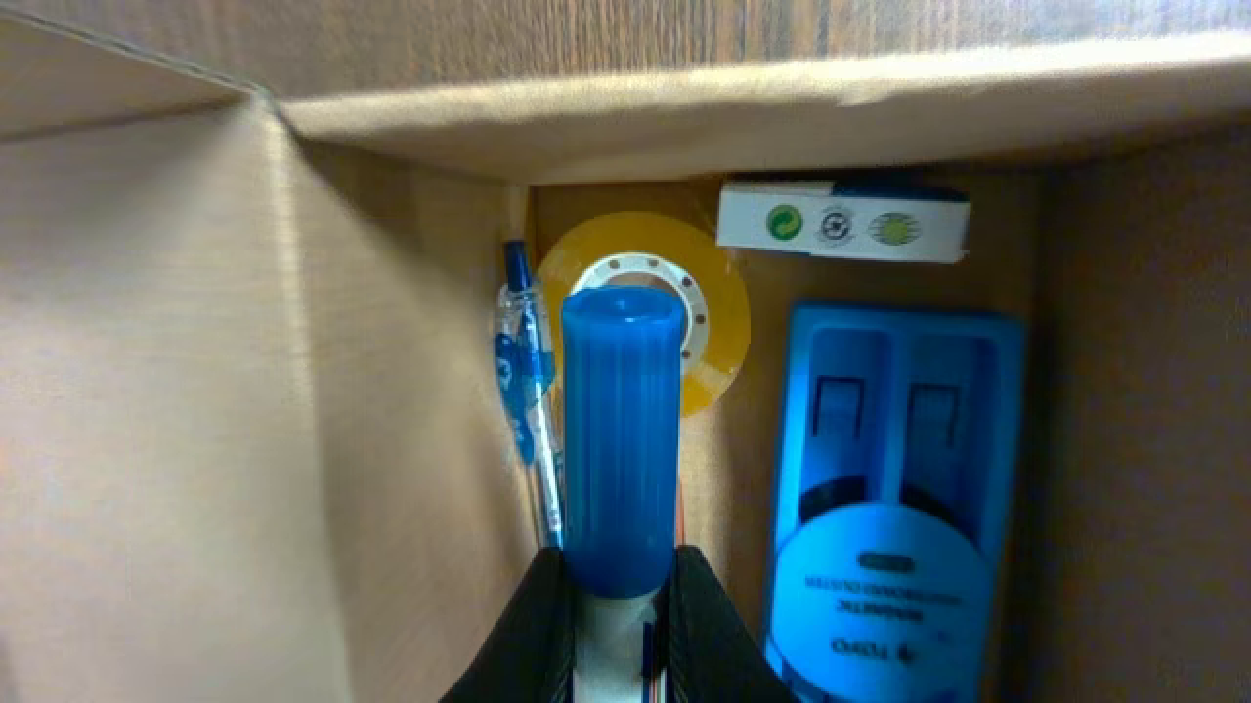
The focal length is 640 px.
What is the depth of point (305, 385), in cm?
9.1
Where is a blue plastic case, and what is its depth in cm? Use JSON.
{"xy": [902, 413], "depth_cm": 15.1}
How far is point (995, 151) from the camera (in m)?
0.116
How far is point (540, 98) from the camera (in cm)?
7.2
